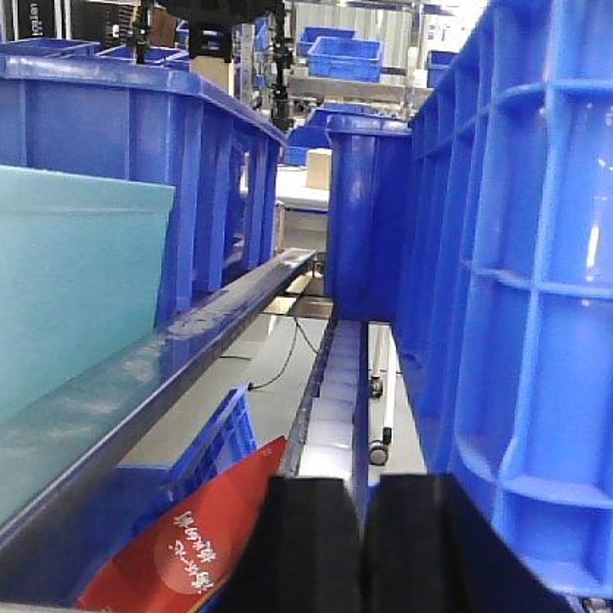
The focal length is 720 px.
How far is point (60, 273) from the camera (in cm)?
30.5
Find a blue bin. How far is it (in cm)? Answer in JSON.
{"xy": [367, 223], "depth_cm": 61.3}
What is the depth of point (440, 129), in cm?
37.1
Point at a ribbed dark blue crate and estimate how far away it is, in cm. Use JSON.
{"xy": [94, 118], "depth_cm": 45.4}
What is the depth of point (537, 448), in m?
0.202
